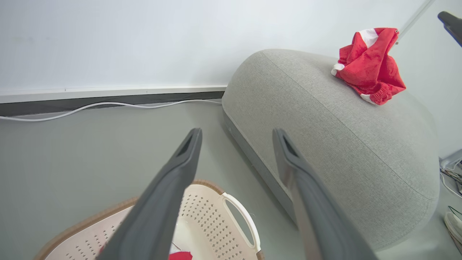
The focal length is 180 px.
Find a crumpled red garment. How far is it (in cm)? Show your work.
Location: (367, 68)
Edges: (362, 30), (371, 103)
Apparent size = sqrt((371 - 362)**2 + (103 - 30)**2) = 74 px
Physical size ~ 16.1 cm
Depth = focal length * physical size / apparent size = 180 * 16.1 / 74 = 39.2 cm
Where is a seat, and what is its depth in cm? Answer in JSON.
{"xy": [324, 144], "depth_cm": 32.9}
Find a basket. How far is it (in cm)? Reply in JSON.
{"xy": [216, 220], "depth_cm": 33.2}
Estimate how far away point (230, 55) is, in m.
0.601
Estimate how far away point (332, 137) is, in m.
0.322
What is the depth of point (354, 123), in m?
0.321
